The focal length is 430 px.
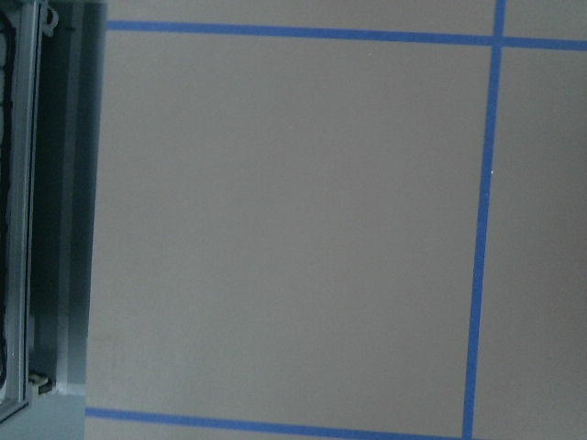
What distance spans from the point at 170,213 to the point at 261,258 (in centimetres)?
10.6

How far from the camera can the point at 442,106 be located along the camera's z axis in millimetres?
422

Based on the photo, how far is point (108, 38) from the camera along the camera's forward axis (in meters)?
0.441

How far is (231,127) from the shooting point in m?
0.436

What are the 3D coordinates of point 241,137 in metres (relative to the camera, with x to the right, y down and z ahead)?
(-0.053, -0.086, 0.436)

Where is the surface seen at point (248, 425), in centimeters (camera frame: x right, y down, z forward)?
(-4.7, 21.3, 44.3)

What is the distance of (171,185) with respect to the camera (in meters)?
0.442

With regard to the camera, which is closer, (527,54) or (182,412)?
(527,54)

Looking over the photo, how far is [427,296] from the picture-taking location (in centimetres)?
43.0

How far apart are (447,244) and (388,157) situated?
0.105 metres

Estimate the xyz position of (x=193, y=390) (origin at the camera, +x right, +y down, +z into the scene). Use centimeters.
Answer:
(-10.5, 17.7, 44.7)

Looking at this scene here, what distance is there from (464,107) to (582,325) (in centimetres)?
24.7

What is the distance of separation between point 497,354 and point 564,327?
7.1cm

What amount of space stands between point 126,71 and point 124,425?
1.221 ft

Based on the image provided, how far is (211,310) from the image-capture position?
44.4 centimetres

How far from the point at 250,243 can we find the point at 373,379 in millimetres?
187

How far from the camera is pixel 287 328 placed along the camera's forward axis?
44.0 cm

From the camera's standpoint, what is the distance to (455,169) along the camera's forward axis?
0.424 meters

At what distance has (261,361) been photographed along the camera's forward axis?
0.442 m

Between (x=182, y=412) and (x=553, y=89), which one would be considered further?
(x=182, y=412)
